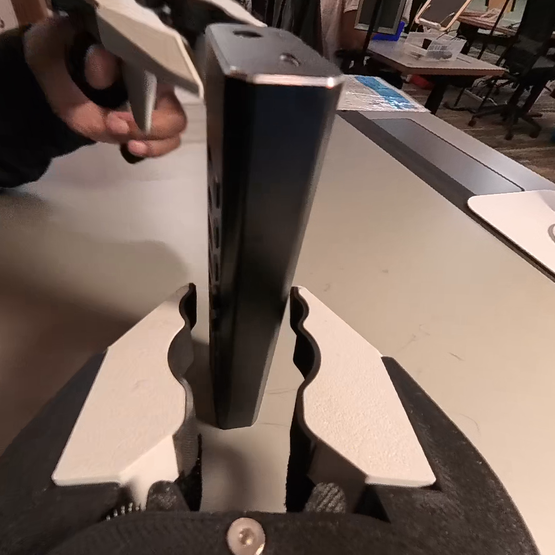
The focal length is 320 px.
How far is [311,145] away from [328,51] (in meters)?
2.486

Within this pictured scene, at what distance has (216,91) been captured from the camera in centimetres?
8.3

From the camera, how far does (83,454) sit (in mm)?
58

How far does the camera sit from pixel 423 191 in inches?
16.97

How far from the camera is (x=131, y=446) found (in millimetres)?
61

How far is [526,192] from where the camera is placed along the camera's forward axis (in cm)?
45.7

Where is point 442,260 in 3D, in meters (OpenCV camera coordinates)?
(0.154, -0.012, 0.326)

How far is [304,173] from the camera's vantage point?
0.086 m

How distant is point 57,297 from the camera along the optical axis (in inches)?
8.70

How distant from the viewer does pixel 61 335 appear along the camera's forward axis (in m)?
0.198

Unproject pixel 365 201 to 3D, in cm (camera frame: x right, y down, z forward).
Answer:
(9.6, -8.1, 39.2)

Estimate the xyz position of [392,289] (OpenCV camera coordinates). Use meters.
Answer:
(0.096, 0.014, 0.285)

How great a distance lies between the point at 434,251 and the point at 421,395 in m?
0.283

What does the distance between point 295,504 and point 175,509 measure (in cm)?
12.5

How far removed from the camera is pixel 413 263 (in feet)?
1.039
